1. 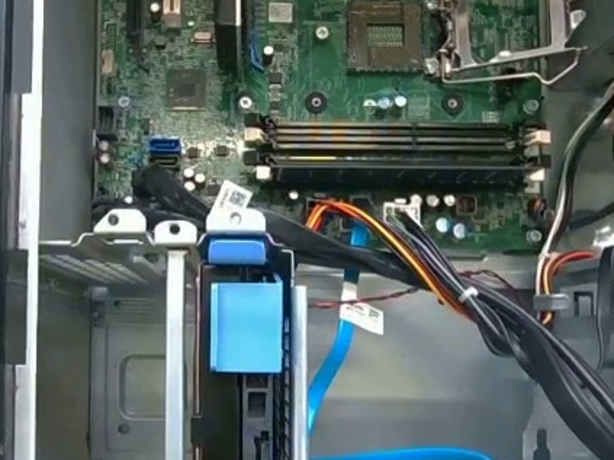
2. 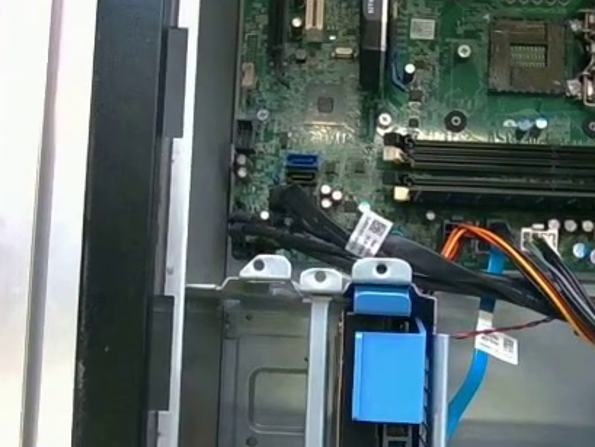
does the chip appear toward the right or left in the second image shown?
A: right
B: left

A

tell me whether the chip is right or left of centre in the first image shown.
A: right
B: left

B

